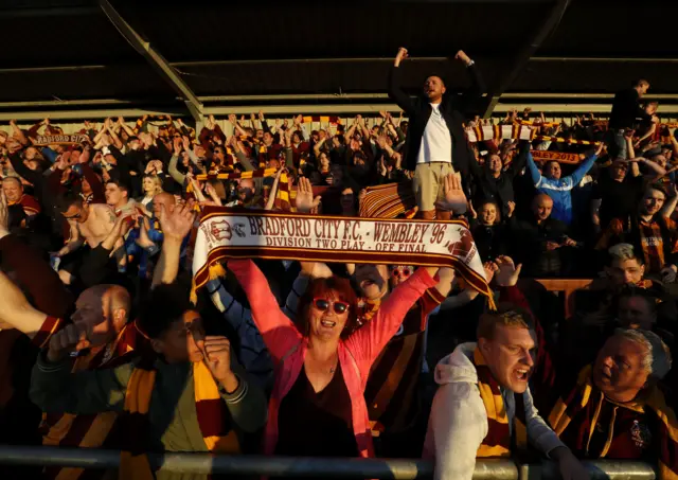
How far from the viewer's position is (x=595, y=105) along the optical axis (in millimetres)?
13664

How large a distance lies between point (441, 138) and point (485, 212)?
122 cm

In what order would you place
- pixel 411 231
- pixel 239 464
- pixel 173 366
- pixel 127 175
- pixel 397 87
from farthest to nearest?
1. pixel 127 175
2. pixel 397 87
3. pixel 411 231
4. pixel 173 366
5. pixel 239 464

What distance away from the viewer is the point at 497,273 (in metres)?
2.85

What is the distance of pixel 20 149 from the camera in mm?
8859

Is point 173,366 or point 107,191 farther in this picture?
point 107,191

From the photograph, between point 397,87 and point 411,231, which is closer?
point 411,231

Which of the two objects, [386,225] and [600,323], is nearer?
[386,225]

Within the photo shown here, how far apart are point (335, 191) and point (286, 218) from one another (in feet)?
14.2

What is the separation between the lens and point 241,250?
2.36 m

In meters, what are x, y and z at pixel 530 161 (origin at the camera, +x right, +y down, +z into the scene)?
(2.86, -1.17, 5.65)

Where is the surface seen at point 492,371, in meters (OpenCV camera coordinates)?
(0.74, 0.64, 1.83)

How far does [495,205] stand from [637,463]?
3.32 metres

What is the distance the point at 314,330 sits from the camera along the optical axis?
206cm

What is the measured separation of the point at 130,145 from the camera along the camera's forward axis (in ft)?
32.0

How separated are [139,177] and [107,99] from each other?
8.83 metres

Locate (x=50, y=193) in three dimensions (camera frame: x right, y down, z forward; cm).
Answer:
(-438, -71, 573)

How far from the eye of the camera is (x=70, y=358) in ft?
6.56

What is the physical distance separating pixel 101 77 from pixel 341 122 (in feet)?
27.8

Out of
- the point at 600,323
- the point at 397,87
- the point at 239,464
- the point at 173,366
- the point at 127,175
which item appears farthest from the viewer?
the point at 127,175

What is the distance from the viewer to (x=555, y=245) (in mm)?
4098

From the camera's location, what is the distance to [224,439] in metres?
1.80

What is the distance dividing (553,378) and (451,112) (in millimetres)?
3752
